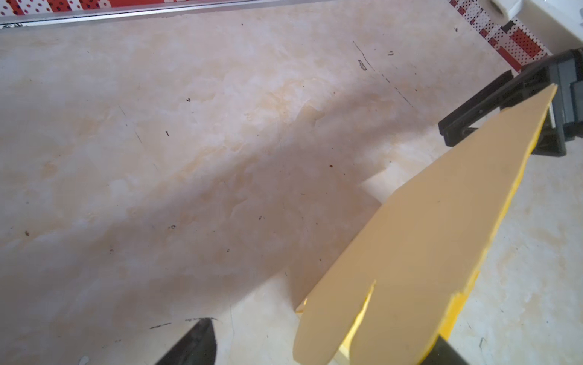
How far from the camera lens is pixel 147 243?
22.6cm

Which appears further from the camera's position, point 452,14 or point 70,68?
point 452,14

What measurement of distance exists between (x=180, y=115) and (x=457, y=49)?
532 mm

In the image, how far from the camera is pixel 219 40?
0.354m

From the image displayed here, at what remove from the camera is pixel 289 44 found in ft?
1.254

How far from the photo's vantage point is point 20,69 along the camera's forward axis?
274 mm

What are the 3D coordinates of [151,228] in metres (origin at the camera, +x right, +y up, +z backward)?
(-0.120, -0.038, -0.232)

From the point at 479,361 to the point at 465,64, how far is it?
47.5 centimetres

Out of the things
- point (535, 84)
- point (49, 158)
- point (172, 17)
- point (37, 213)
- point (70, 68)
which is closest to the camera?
point (535, 84)

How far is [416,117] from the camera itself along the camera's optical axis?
0.373 m

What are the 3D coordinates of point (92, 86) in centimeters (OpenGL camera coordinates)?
(-20.4, 9.2, -28.2)

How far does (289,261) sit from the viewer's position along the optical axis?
9.53 inches

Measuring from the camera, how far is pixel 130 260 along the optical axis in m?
0.218

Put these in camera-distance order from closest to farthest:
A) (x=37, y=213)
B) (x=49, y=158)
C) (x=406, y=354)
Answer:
(x=406, y=354)
(x=37, y=213)
(x=49, y=158)

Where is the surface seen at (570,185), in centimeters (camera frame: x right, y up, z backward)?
(46.4, -0.5, -38.6)

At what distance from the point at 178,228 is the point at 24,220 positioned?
4.35 inches

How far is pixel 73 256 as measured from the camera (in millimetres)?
212

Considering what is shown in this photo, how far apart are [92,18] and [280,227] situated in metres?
0.336

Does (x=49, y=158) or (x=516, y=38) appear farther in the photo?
(x=516, y=38)

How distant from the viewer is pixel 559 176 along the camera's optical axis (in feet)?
1.279

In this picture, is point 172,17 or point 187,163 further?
point 172,17

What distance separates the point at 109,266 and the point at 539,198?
1.777 ft

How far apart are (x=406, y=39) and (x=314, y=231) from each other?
15.99 inches
